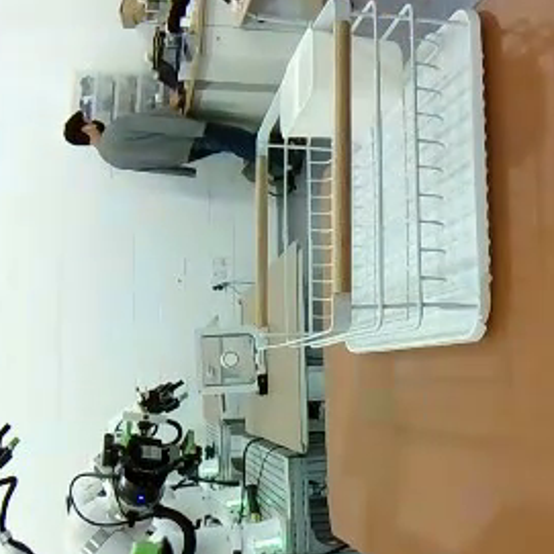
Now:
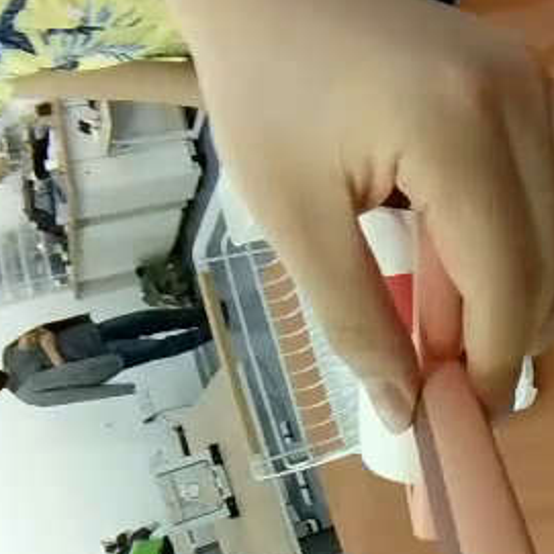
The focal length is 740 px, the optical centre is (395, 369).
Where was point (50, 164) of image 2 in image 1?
[184, 21]
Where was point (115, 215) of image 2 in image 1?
[233, 85]
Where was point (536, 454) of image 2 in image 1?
[477, 386]
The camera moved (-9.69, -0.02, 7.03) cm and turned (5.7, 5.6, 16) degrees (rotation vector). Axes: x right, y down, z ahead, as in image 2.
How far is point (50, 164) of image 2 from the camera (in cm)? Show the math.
Match in image 1: (184, 21)
Lens distortion: too large to triangulate
Depth by eye: about 468.9 cm
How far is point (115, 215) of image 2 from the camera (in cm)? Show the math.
Match in image 1: (233, 85)
Lens distortion: too large to triangulate
Depth by eye: about 484.8 cm
